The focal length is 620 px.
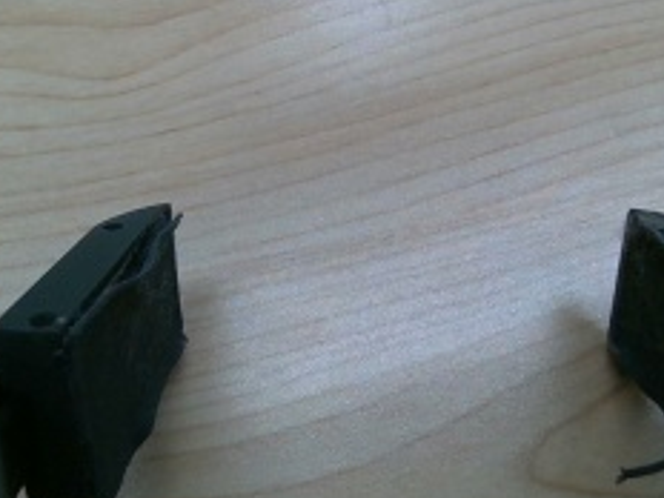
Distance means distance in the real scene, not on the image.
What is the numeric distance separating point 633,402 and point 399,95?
7.2 centimetres

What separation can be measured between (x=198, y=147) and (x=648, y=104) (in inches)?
3.63

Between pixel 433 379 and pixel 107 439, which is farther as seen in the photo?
pixel 433 379

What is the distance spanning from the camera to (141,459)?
3.86 inches

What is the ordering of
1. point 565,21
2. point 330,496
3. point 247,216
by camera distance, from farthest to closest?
point 565,21, point 247,216, point 330,496

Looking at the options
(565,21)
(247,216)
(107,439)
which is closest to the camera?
(107,439)

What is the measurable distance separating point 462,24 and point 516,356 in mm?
75

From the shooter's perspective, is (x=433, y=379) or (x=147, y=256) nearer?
(x=147, y=256)

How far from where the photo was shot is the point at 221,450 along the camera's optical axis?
0.098 metres

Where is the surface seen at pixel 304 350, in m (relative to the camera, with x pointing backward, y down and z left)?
(-0.105, 0.017, 0.005)

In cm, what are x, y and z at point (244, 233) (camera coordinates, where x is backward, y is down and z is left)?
(-11.5, -0.3, 1.6)

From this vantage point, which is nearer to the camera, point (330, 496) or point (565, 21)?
point (330, 496)

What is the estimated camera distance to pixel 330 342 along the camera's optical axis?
10.6 centimetres

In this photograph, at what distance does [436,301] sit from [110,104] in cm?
7.7

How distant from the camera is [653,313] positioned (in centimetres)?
8.2

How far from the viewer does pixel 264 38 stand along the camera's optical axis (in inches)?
5.30

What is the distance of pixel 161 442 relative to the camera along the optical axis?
0.325 feet

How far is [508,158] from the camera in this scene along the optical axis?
0.122 metres

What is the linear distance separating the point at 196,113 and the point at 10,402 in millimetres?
76

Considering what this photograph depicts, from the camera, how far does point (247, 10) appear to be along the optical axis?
0.138 metres

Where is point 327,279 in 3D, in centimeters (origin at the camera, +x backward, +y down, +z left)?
(-11.1, 0.5, 0.1)

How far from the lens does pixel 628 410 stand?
3.96 inches

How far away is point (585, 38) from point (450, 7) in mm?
30
